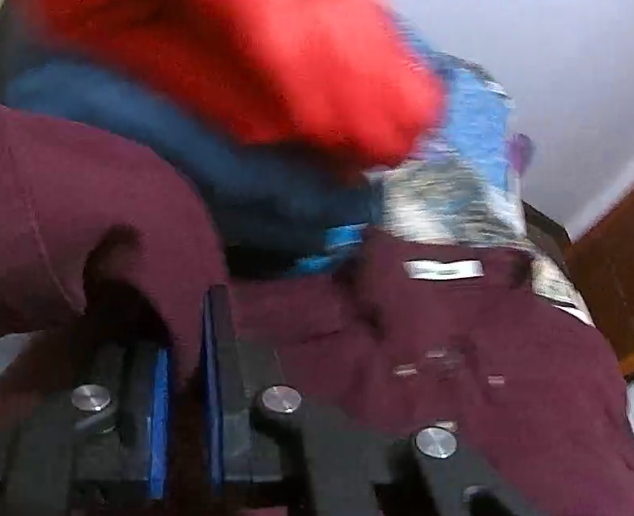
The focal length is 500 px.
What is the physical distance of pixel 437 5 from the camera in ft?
4.646

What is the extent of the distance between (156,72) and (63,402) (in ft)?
0.515

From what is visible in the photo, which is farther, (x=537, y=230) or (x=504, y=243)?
(x=537, y=230)

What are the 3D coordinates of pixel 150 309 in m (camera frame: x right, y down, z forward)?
(-0.033, 0.011, 0.095)

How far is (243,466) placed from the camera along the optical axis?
71 millimetres

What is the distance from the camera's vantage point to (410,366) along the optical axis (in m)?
0.335

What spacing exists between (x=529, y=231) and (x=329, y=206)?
215.6 cm

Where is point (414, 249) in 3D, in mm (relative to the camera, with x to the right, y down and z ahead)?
(80, -6, 404)

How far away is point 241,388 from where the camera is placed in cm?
8.5

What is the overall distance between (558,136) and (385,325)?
1.922 meters

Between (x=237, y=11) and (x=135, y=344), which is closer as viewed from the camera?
(x=135, y=344)

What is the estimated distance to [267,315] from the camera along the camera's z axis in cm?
31.7

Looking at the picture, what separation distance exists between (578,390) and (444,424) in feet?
0.545

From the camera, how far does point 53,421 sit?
6.7 cm

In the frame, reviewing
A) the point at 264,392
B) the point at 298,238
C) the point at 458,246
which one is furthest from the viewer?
the point at 458,246

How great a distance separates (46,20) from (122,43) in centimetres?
3.5

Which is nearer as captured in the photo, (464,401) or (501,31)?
(464,401)

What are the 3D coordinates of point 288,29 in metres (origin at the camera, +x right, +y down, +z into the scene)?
(-0.009, -0.098, 0.200)

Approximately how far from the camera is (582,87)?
67.18 inches

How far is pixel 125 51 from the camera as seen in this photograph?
178 millimetres

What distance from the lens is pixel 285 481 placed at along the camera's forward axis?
72mm

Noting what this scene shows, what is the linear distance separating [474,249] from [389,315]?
0.415 feet

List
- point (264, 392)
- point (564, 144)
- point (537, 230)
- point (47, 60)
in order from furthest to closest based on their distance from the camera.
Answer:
point (537, 230) → point (564, 144) → point (47, 60) → point (264, 392)
